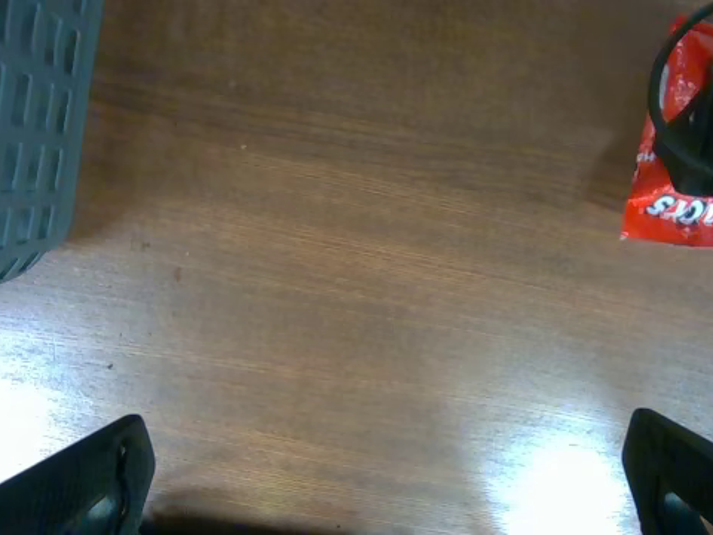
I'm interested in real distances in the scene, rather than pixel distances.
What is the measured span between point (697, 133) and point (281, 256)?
11.45 inches

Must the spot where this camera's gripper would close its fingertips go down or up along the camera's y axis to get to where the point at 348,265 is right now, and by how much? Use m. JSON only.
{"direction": "up", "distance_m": 0.036}

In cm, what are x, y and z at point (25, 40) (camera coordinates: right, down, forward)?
(-17.4, -12.0, 26.7)

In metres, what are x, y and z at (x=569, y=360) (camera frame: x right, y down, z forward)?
(0.176, 0.077, 0.386)

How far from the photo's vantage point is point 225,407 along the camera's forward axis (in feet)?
1.293

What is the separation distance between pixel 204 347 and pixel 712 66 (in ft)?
1.403

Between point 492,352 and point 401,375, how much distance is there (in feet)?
0.249

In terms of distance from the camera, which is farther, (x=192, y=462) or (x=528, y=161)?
(x=192, y=462)

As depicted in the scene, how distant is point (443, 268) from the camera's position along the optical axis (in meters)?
0.377

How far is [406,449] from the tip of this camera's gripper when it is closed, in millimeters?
326

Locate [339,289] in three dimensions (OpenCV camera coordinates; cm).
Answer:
(-1.3, 1.7, 38.1)

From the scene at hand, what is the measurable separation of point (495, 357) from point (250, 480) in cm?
22.5

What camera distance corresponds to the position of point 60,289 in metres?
0.383

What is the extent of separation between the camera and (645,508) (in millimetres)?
84

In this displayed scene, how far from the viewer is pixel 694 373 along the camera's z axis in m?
0.386

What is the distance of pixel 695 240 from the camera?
0.333 metres

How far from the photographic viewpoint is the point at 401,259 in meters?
0.377

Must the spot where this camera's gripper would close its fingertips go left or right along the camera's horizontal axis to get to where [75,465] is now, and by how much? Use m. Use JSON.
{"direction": "left", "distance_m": 0.049}

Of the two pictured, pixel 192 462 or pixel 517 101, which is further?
pixel 192 462

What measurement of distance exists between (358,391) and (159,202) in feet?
0.695

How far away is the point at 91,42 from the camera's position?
345 mm

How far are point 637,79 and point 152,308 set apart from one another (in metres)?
0.416

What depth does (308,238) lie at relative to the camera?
1.233ft

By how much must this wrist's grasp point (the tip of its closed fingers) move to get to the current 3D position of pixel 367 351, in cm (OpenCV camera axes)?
(0.3, 3.3, 29.2)
